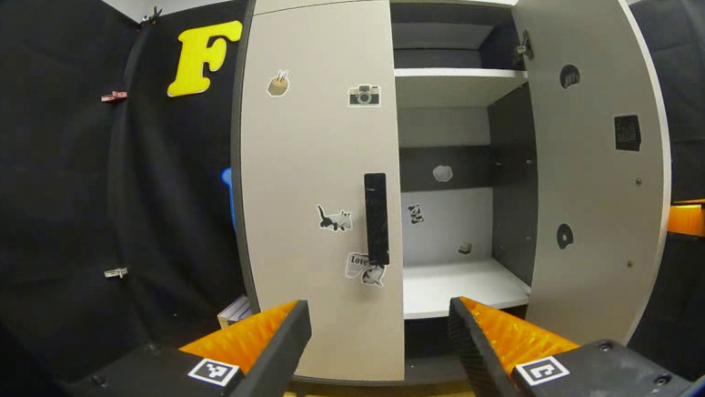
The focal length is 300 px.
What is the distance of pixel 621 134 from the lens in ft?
0.583

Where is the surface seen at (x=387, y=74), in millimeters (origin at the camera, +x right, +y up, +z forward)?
(53, 217, 410)

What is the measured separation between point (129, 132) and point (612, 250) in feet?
4.268

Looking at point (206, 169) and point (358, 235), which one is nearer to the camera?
point (358, 235)

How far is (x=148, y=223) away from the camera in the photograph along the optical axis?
0.888m

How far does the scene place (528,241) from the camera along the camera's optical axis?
0.486 m

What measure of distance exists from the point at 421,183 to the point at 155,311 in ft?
3.782

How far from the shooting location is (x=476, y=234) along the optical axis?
0.728 meters

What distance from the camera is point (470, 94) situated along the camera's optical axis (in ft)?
1.786

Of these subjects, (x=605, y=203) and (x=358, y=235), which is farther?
(x=358, y=235)

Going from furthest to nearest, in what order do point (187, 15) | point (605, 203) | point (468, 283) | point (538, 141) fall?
point (187, 15) → point (468, 283) → point (538, 141) → point (605, 203)

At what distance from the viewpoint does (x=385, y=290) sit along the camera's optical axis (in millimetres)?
456

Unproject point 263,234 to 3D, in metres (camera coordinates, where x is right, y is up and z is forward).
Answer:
(-0.147, -0.069, 0.462)

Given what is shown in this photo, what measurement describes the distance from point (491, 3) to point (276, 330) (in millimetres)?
607

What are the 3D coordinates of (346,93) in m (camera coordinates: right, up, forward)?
(-0.012, 0.182, 0.420)

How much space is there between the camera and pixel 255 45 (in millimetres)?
429

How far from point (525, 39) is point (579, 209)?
31.7 cm

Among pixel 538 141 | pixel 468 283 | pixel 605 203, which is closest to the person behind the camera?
pixel 605 203

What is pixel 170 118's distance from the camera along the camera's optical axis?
84.6 cm

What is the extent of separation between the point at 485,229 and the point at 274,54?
68.7cm

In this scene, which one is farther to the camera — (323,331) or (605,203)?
(323,331)

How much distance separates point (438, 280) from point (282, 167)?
436 mm

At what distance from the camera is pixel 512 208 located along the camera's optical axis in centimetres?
56.5
